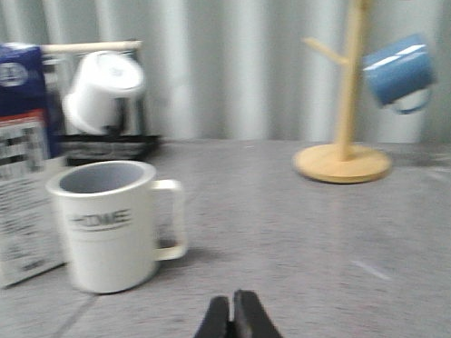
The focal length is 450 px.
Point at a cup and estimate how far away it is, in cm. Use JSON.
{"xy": [102, 199], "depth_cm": 35.0}
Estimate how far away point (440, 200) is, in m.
0.526
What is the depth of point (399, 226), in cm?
47.2
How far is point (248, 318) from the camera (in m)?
0.097
